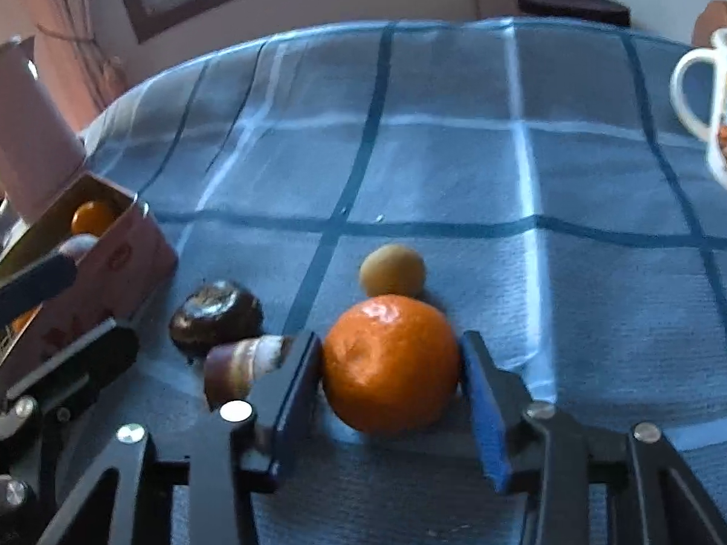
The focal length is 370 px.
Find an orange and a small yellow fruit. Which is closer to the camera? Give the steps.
Orange: at (391, 362), depth ≈ 9.9 cm
Small yellow fruit: at (391, 270), depth ≈ 14.9 cm
Compare the depths: 9.9 < 14.9
Closer to the camera: orange
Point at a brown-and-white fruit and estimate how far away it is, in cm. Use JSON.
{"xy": [243, 365], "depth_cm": 11.3}
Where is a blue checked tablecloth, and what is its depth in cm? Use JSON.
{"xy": [518, 170], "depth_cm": 20.1}
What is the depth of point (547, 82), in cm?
23.8
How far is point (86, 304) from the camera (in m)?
0.144
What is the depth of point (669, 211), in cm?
16.6
